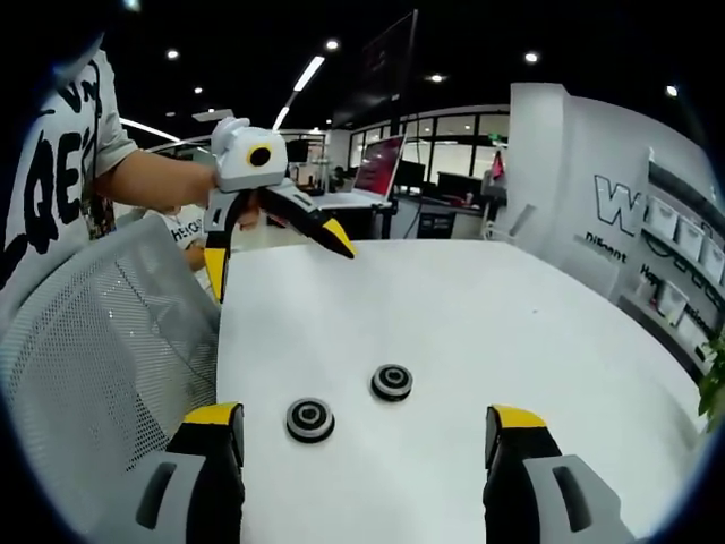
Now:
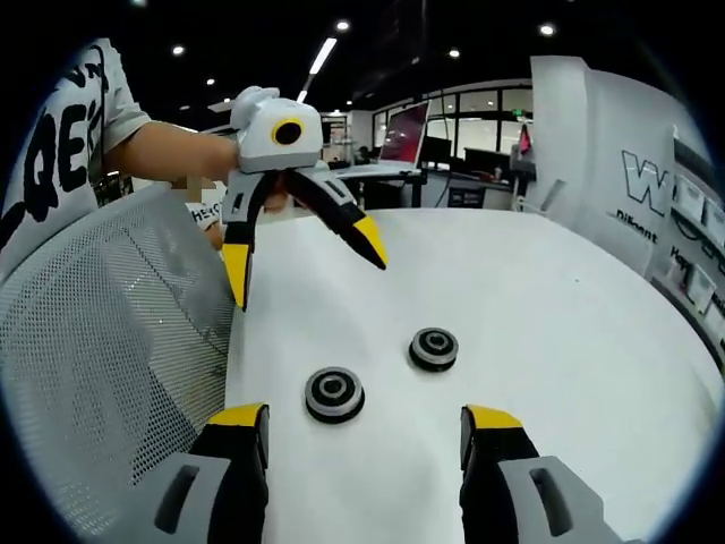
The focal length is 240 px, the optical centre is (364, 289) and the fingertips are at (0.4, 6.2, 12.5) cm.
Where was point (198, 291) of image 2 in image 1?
[180, 316]
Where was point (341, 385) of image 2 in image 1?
[316, 413]
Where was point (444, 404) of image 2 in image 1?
[403, 429]
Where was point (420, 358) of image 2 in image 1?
[380, 390]
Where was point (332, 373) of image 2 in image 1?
[308, 403]
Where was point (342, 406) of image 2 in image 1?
[317, 429]
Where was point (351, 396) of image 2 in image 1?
[324, 421]
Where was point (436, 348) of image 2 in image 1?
[393, 382]
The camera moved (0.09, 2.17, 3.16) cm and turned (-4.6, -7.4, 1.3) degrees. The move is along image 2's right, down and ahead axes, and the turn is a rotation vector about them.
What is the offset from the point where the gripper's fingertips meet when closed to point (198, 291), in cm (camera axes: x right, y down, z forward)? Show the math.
In image 1: (180, 316)
Lens distortion: too large to triangulate
Estimated depth ~ 22.8 cm
Right of the camera ~ -19.0 cm
Down from the camera ~ 0.3 cm
From the fingertips = (right, down, depth) - fingertips = (-19.0, 0.3, 22.8) - (0.4, 6.2, 12.5) = (-19.4, -5.9, 10.3) cm
Between the fingers? no
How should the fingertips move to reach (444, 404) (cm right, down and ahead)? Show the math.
In image 1: (403, 429)
Lens distortion: too large to triangulate
Estimated depth ~ 16.7 cm
Right of the camera ~ 6.3 cm
Down from the camera ~ 9.1 cm
From the fingertips = (right, down, depth) - fingertips = (6.3, 9.1, 16.7) - (0.4, 6.2, 12.5) = (5.9, 2.9, 4.2) cm
Between the fingers? no
